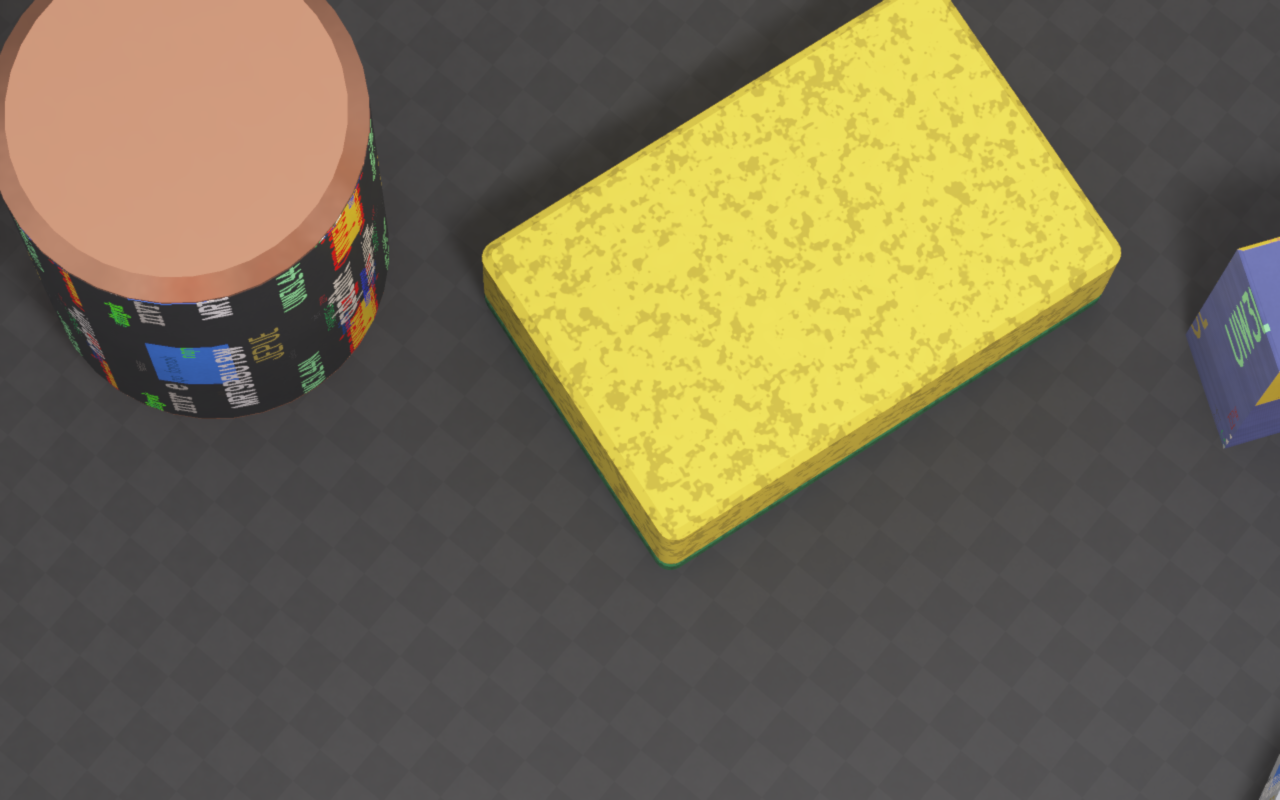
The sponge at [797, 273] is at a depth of 89.5 cm.
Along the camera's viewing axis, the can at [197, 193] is 82.0 cm out.
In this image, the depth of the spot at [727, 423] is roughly 88.7 cm.
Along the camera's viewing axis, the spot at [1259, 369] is 87.1 cm out.
